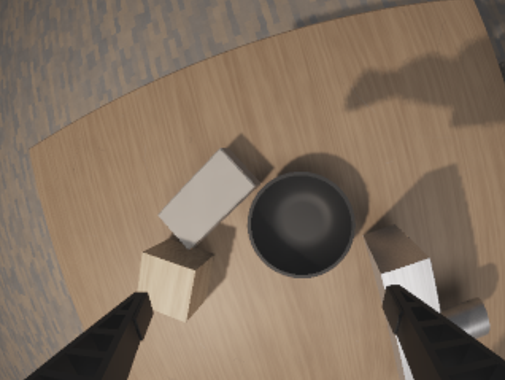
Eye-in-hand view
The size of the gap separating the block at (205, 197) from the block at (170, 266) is 0.5 centimetres.
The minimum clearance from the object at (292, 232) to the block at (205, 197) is 0.6 centimetres.
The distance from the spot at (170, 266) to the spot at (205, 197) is 6.4 centimetres.
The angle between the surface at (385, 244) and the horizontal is 90°.
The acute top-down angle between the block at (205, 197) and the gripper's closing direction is 42°.
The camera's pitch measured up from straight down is 13°.
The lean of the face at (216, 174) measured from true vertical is 90°.
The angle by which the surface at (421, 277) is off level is 0°.
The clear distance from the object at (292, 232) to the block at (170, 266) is 4.5 centimetres.
